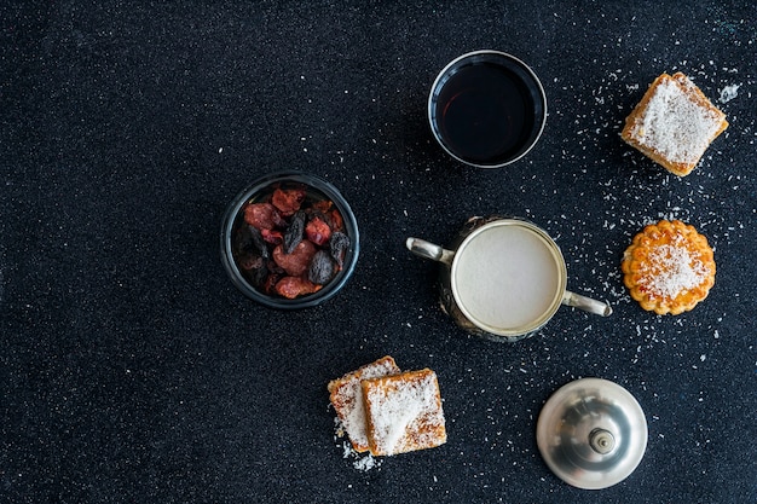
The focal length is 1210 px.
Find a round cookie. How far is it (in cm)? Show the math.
Position in the image: (669, 267)
Edge pixels: (656, 312), (682, 222)
Span in the image = √((682 - 656)² + (312 - 222)²) = 94 px
Actual span ≈ 6.5 cm
Depth = focal length · actual span / span in the image = 1210 · 6.5 / 94 = 83.7 cm
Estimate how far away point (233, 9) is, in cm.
84.6
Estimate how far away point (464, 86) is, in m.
0.822
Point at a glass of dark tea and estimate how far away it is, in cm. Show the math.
Position in the image: (487, 109)
Edge pixels: (431, 91), (543, 126)
Span in the image = √((543 - 431)² + (126 - 91)²) = 117 px
Actual span ≈ 8.0 cm
Depth = focal length · actual span / span in the image = 1210 · 8.0 / 117 = 82.7 cm
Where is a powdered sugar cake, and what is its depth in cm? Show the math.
Position in the image: (674, 123)
Edge pixels: (656, 161), (693, 84)
Span in the image = √((693 - 656)² + (161 - 84)²) = 85 px
Actual span ≈ 5.9 cm
Depth = focal length · actual span / span in the image = 1210 · 5.9 / 85 = 84.0 cm
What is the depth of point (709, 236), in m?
0.858
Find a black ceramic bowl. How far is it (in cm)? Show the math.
Position in the image: (311, 197)
Edge pixels: (233, 283), (337, 191)
Span in the image = √((337 - 233)² + (283 - 191)²) = 139 px
Actual span ≈ 9.1 cm
Depth = focal length · actual span / span in the image = 1210 · 9.1 / 139 = 79.2 cm
